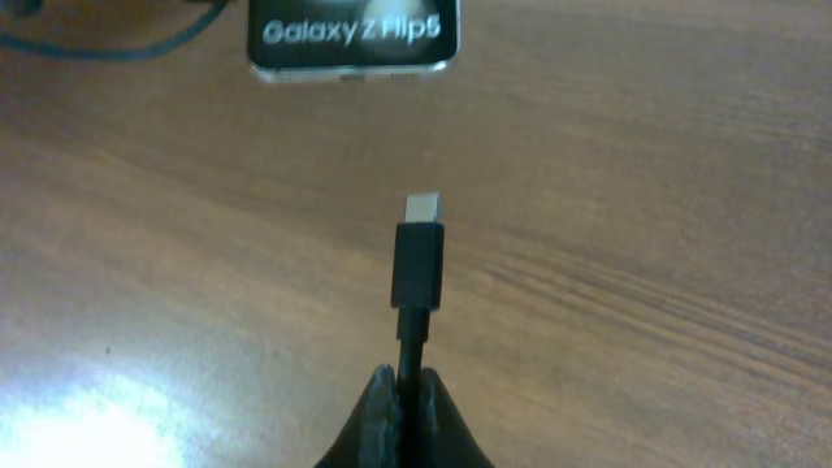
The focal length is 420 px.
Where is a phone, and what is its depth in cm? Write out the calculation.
Pixel: (319, 39)
Edges: (248, 40), (459, 40)
Apparent span = 459 - 248 = 211 px
Physical span ≈ 7.1 cm
Distance from the camera = focal length · physical span / apparent span = 420 · 7.1 / 211 = 14.1 cm
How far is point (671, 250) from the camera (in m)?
0.296
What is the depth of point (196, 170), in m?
0.408
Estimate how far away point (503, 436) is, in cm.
27.3
